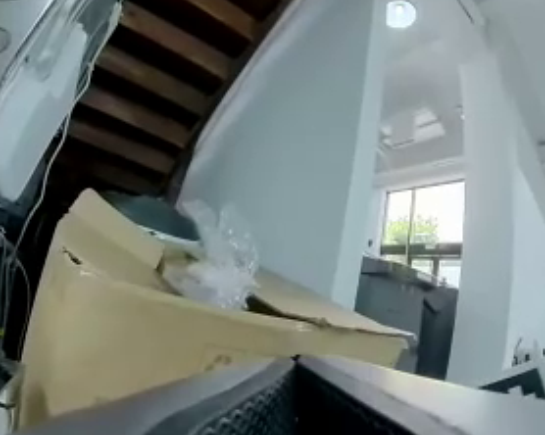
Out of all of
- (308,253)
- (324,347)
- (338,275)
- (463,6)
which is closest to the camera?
(324,347)

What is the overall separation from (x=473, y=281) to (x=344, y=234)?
86.1 cm

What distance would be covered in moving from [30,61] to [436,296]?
69.92 inches

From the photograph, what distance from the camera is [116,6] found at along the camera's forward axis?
0.826 m

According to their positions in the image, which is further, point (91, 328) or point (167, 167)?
point (167, 167)

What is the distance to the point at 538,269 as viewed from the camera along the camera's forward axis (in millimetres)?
3802

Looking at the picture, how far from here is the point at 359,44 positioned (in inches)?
38.56

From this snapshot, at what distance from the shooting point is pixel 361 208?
82.0 centimetres

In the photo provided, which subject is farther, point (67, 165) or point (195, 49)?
point (67, 165)

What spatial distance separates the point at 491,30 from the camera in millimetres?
1396

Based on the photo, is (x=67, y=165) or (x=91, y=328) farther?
(x=67, y=165)

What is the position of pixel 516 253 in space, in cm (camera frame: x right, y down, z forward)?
(108.3, 16.3, 108.1)

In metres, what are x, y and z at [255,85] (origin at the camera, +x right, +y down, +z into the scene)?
(-0.104, -0.802, 1.703)

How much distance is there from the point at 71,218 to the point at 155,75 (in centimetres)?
132.2

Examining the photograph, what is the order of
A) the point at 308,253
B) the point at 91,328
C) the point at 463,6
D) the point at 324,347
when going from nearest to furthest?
1. the point at 91,328
2. the point at 324,347
3. the point at 308,253
4. the point at 463,6

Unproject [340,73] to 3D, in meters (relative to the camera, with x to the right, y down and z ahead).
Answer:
(0.249, -0.540, 1.023)

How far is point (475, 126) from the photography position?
1.376 m

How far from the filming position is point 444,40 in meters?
1.420

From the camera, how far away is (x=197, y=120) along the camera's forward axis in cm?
181.8

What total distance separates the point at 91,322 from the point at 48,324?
0.054m

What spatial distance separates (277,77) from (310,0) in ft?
1.902

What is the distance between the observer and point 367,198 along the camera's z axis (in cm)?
84.0

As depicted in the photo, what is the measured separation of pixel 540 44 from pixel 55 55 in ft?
8.434
